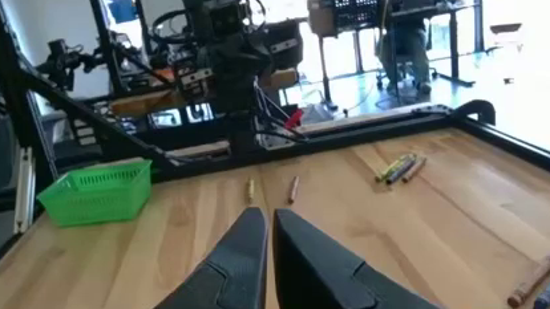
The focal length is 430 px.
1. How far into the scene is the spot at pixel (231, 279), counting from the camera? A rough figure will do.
I'd say 7 centimeters.
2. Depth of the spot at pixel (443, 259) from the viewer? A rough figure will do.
About 41 centimeters.
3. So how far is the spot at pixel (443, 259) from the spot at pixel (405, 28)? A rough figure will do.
They're about 380 centimeters apart.
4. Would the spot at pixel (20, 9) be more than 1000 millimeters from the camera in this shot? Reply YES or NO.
YES.
